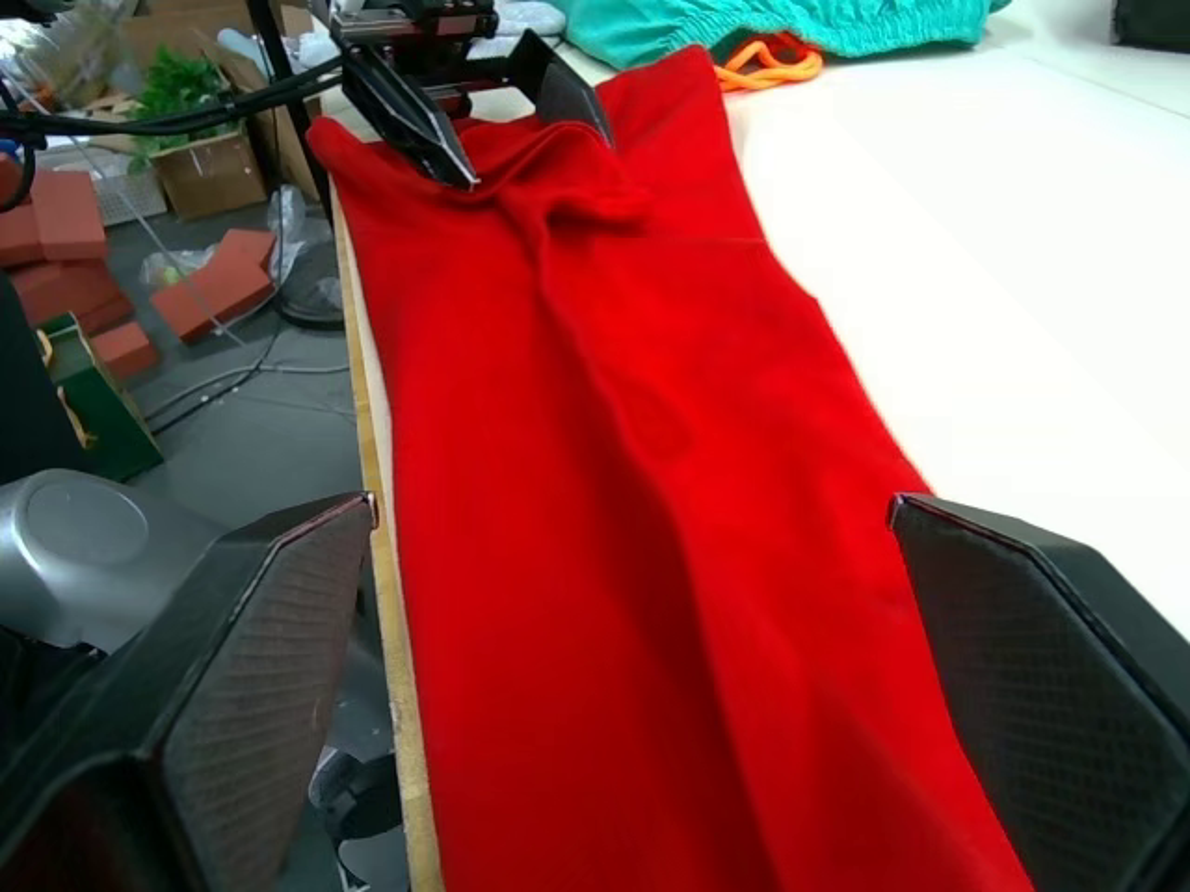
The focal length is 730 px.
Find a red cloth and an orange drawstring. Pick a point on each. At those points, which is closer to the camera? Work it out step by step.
Red cloth: at (679, 688), depth ≈ 14.3 cm
Orange drawstring: at (774, 73), depth ≈ 40.8 cm
Compare the depths: 14.3 < 40.8
Answer: red cloth
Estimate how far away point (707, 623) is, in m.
0.15
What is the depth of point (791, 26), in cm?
40.8
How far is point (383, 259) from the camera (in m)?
0.26
